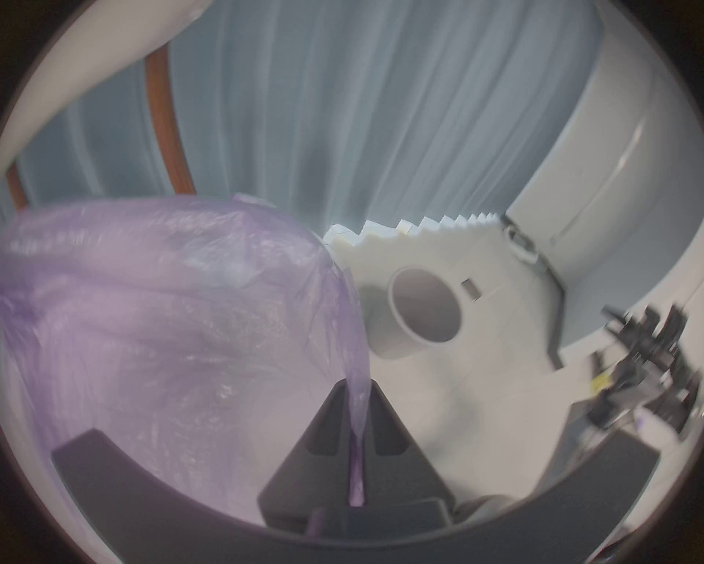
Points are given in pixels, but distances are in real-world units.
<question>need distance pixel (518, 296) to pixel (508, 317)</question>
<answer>approximately 11.6 inches</answer>
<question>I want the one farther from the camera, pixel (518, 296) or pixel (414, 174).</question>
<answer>pixel (518, 296)</answer>
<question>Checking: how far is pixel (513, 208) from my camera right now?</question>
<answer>approximately 57.9 inches</answer>
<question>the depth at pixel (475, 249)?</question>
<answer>approximately 45.7 inches</answer>
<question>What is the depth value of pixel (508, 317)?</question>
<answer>approximately 34.8 inches</answer>
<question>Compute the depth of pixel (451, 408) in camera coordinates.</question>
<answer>approximately 21.4 inches</answer>
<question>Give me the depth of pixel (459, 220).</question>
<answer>approximately 48.3 inches</answer>
